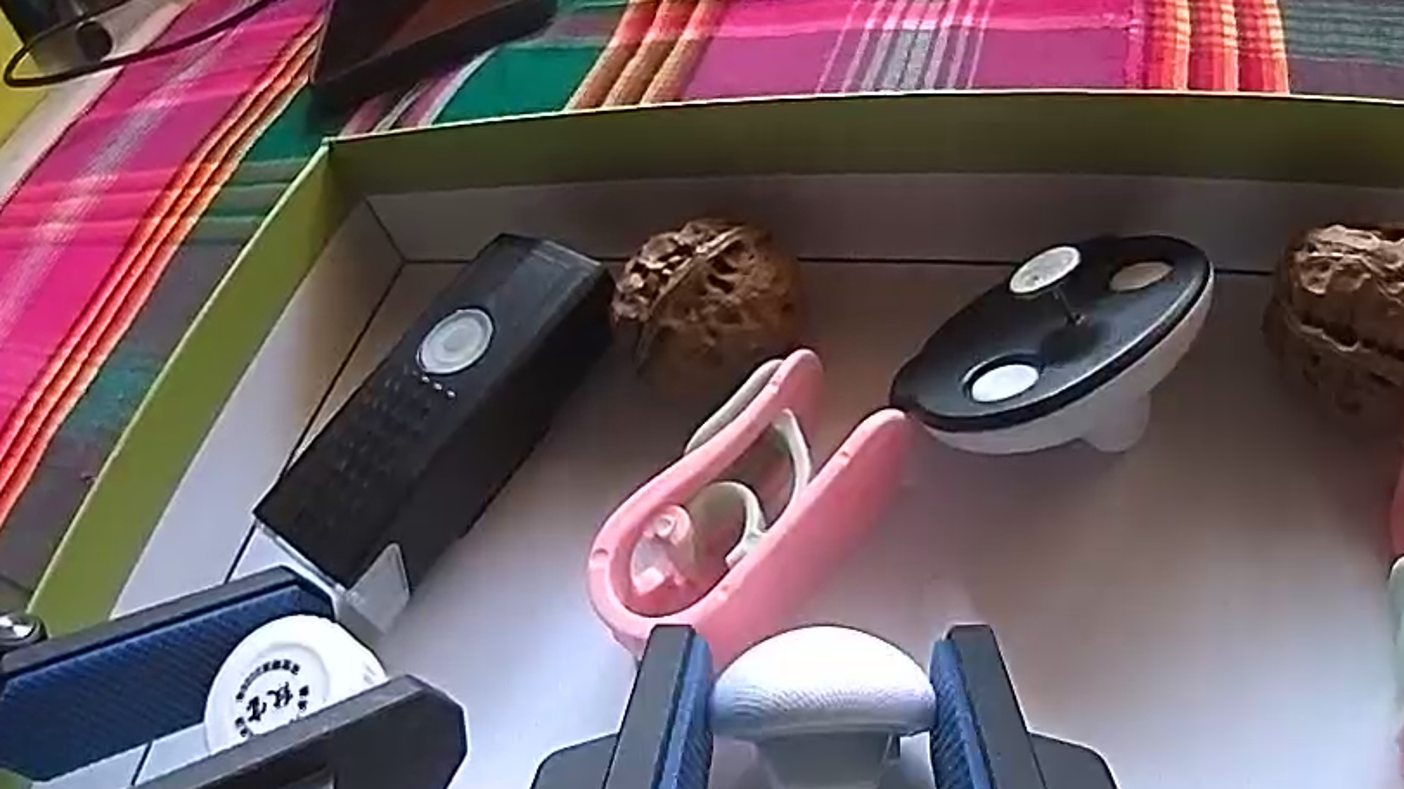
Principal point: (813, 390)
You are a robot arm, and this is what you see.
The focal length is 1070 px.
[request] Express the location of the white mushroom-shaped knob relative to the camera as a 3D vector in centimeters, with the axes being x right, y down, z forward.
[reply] [0.1, 3.1, 11.2]
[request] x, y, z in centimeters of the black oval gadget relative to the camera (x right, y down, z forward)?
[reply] [3.3, -0.6, 13.4]
